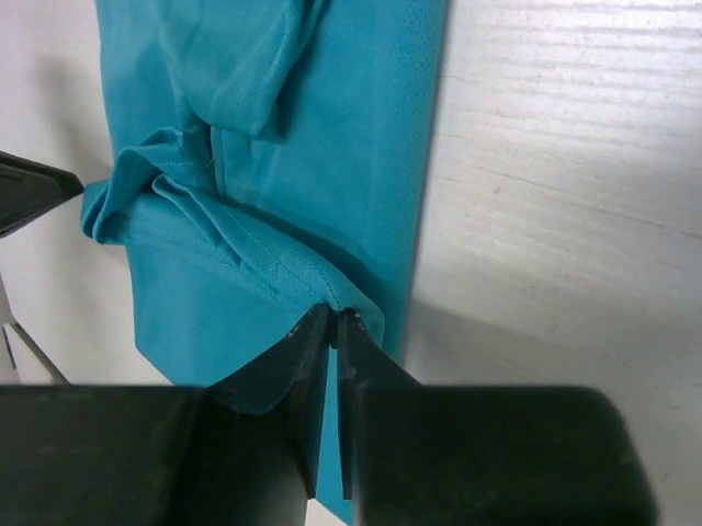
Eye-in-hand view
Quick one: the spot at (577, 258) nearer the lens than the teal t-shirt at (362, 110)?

Yes

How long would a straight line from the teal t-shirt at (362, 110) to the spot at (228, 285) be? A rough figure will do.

approx 12 centimeters

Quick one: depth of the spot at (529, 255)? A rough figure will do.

Somewhere near 14 centimeters.

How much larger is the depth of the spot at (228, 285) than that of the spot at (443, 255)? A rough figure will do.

Roughly 7 centimeters farther from the camera.

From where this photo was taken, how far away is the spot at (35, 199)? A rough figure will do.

It's 26 centimeters away.

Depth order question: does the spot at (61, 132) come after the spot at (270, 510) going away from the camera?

Yes

